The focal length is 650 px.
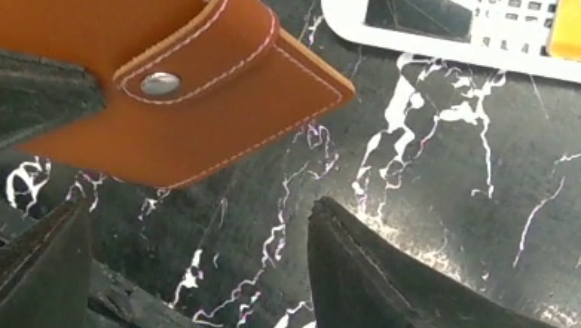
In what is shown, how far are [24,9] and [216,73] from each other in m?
0.05

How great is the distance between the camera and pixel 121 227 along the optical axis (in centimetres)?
41.5

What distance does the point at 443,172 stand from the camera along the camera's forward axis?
368 millimetres

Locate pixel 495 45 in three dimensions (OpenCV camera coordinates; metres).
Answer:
(0.106, -0.063, 0.351)

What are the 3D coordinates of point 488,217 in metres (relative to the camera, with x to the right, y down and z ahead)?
(0.105, 0.028, 0.367)

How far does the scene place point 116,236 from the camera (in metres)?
0.42

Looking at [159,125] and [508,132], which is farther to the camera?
[508,132]

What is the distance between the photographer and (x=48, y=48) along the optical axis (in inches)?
5.34

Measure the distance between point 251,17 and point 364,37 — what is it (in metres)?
0.19

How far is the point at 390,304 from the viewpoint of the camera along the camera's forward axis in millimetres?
89

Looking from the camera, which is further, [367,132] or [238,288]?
[238,288]

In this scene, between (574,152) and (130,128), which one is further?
(574,152)

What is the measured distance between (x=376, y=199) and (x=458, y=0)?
117mm

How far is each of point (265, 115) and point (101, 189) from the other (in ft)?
0.88

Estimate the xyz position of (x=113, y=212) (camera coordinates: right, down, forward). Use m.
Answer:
(-0.116, 0.032, 0.415)

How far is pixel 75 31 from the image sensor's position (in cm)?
13.3

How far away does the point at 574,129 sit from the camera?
352 mm

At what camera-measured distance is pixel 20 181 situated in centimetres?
42.7

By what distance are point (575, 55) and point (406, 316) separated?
28.7 cm

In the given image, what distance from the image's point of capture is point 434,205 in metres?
0.37

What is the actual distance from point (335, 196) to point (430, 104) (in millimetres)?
75

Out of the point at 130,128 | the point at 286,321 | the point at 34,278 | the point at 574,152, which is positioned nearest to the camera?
the point at 34,278

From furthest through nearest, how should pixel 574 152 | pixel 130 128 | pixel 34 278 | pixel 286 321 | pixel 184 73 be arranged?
pixel 286 321 > pixel 574 152 > pixel 130 128 > pixel 184 73 > pixel 34 278
